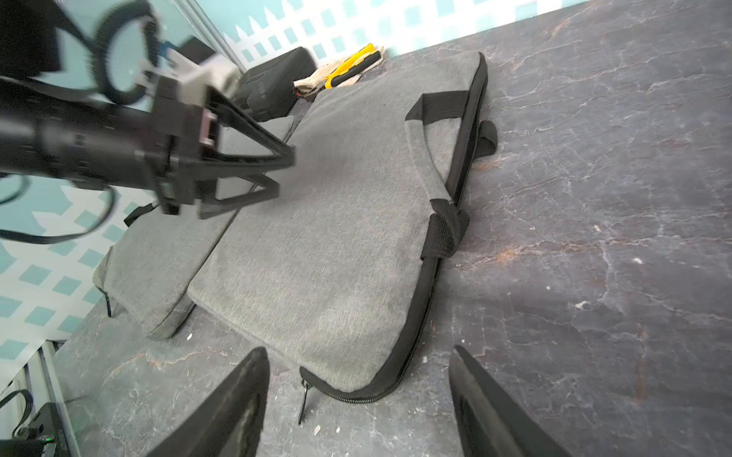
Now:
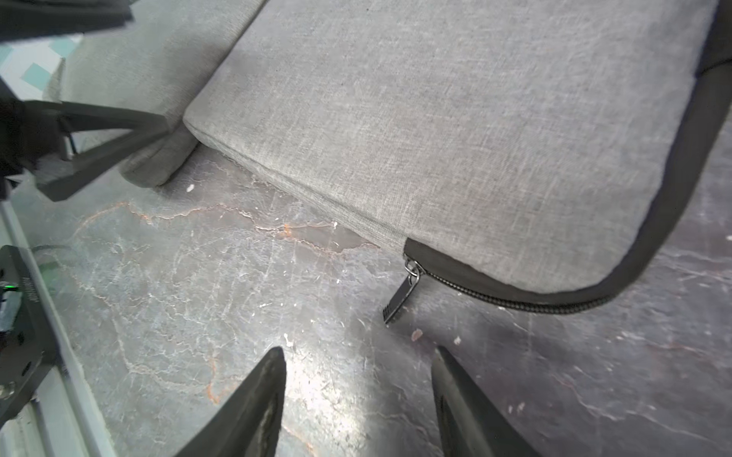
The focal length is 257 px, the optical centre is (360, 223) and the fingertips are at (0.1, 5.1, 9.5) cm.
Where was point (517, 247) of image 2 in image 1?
[339, 367]
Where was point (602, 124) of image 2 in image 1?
[379, 292]
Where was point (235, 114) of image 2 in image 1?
[218, 287]
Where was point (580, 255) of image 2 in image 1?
[361, 368]
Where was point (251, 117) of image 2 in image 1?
[226, 289]
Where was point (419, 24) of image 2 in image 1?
[315, 228]
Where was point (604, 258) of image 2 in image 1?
[371, 369]
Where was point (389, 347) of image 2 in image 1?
[302, 442]
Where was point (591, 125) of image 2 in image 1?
[375, 293]
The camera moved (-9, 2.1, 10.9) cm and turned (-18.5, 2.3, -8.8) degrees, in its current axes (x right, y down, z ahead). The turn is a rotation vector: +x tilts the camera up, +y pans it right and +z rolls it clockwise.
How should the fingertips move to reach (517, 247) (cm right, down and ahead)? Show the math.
Match in image 1: (339, 367)
Lens distortion: small
Corrected for the turn = (339, 367) rotated by (18.5, -2.3, 8.8) degrees = (318, 268)
Parallax in x = 318 - 517 = -199 px
Pixels from centre = 318 - 360 = -42 px
Depth = (focal length * move right - pixels from centre * move ahead) / parallax = (257 * (-9) - (-42) * 10.9) / (-199) = (-2313 - (-457.8)) / (-199) = -1855.2 / (-199) = 9.3 cm
Right of the camera = (x - centre x) * depth / focal length = (517 - 360) * 9.3 / 257 = 5.7 cm
Down from the camera = (y - centre y) * depth / focal length = (247 - 223) * 9.3 / 257 = 0.9 cm
From the fingertips = (right, down, depth) - fingertips = (5.7, 0.9, 9.3) - (0.1, 5.1, 9.5) = (5.6, -4.2, -0.2) cm
Would the fingertips close on that exact spot? no
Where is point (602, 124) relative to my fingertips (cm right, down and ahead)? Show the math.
Match in image 1: (379, 292)
Lens distortion: small
Corrected for the turn = (379, 292) rotated by (18.5, -2.3, 8.8) degrees = (364, 209)
Parallax in x = 364 - 602 = -238 px
Pixels from centre = 364 - 360 = 4 px
Depth = (focal length * move right - pixels from centre * move ahead) / parallax = (257 * (-9) - 4 * 10.9) / (-238) = (-2313 - 43.6) / (-238) = -2356.6 / (-238) = 9.9 cm
Right of the camera: about 9.4 cm
Down from the camera: about -3.6 cm
From the fingertips = (right, down, depth) - fingertips = (9.4, -3.6, 9.9) - (0.1, 5.1, 9.5) = (9.3, -8.7, 0.4) cm
Would the fingertips close on that exact spot? no
